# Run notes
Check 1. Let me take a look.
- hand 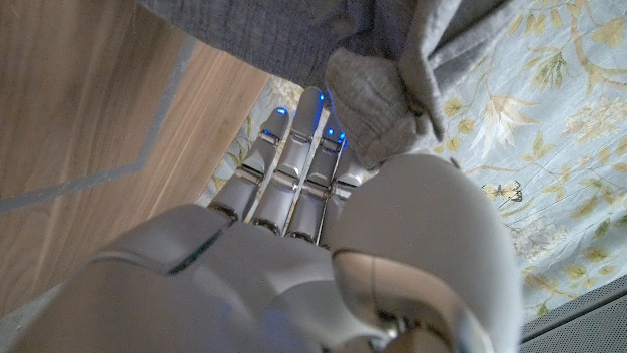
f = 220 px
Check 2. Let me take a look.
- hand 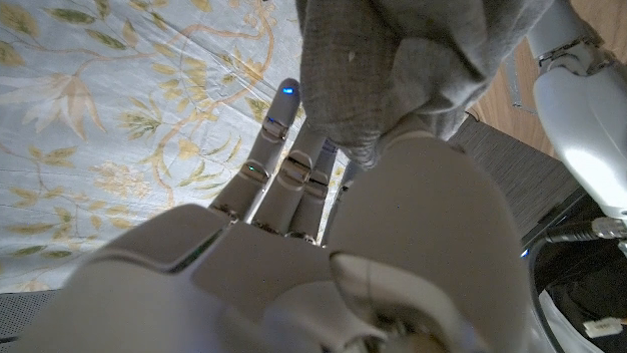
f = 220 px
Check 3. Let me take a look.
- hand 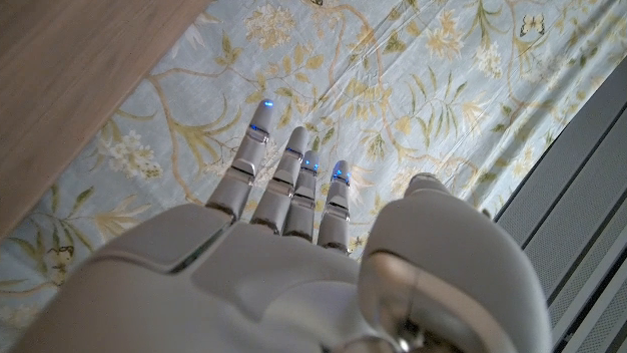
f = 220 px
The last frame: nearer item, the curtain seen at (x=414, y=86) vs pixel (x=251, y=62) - Pixel (x=251, y=62)
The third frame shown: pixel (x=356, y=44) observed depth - 47.1 cm
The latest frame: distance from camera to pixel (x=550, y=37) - 58.2 cm
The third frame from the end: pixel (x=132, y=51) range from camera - 21.3 cm
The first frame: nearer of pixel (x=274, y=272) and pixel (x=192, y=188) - Pixel (x=274, y=272)
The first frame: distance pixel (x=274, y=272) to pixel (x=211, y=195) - 63.7 cm
